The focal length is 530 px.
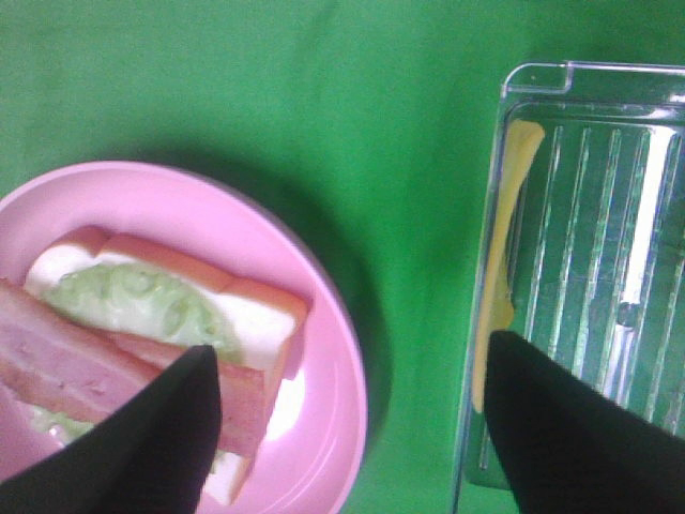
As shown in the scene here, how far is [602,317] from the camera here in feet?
0.797

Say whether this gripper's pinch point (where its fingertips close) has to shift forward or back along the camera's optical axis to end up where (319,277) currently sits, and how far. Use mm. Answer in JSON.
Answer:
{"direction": "forward", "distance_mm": 106}

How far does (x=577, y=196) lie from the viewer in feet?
0.777

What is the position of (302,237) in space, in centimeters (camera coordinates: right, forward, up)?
(-2.0, 26.4, 0.0)

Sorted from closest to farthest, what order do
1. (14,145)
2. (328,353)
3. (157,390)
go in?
(157,390) < (328,353) < (14,145)

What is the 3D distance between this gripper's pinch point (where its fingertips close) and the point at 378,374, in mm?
154

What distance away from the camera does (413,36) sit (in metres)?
0.240

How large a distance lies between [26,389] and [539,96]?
11.02 inches

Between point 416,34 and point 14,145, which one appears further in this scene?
point 14,145

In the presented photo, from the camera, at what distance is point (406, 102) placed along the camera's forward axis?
245 millimetres

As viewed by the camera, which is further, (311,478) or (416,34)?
(311,478)

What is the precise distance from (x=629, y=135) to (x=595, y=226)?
41 mm

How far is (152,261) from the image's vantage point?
0.253m

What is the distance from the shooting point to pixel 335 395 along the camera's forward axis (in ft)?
0.868

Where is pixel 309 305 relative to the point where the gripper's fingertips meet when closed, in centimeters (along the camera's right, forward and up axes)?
(-1.6, 13.5, -0.2)

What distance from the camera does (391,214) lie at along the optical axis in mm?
254

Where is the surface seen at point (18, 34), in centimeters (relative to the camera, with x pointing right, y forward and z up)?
(-16.7, 27.8, 10.4)

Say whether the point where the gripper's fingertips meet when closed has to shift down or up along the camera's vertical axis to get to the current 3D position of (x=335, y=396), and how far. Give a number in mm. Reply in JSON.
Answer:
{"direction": "down", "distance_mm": 48}

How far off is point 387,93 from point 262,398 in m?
0.152

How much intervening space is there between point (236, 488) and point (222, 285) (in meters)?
0.106

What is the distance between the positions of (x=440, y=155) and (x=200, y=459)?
177 millimetres

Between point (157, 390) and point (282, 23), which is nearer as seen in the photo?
point (157, 390)

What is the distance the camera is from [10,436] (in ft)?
0.935

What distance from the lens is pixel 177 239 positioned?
0.265 m

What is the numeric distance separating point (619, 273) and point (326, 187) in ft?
0.450

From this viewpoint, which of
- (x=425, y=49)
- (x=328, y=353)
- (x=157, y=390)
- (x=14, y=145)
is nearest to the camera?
(x=157, y=390)

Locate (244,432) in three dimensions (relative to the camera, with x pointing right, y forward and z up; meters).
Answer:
(-0.046, 0.252, -0.091)
